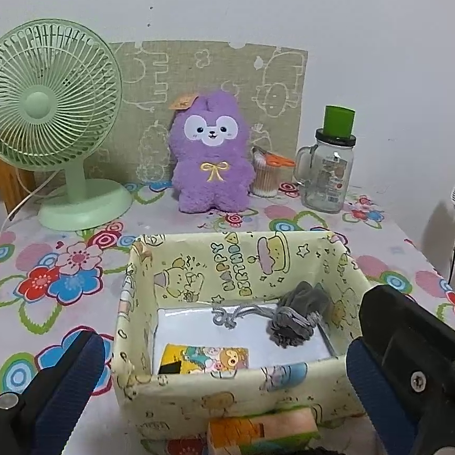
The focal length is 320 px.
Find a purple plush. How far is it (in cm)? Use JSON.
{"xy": [213, 159], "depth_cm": 50.8}
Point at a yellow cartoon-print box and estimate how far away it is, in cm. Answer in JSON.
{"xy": [220, 395], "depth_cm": 17.4}
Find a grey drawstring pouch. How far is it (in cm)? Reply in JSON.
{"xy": [297, 317], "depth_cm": 28.0}
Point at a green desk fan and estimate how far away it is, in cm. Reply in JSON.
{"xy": [46, 115], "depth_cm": 33.7}
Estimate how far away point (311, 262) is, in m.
0.320
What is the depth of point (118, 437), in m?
0.219
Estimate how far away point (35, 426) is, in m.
0.062
